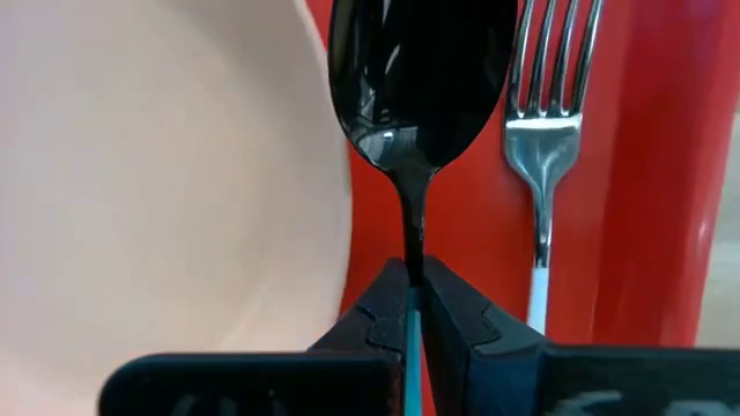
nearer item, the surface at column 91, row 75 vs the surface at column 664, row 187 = surface at column 664, row 187
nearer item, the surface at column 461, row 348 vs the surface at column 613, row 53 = surface at column 461, row 348
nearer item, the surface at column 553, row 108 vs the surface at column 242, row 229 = surface at column 553, row 108
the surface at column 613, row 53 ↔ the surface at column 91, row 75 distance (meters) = 0.20
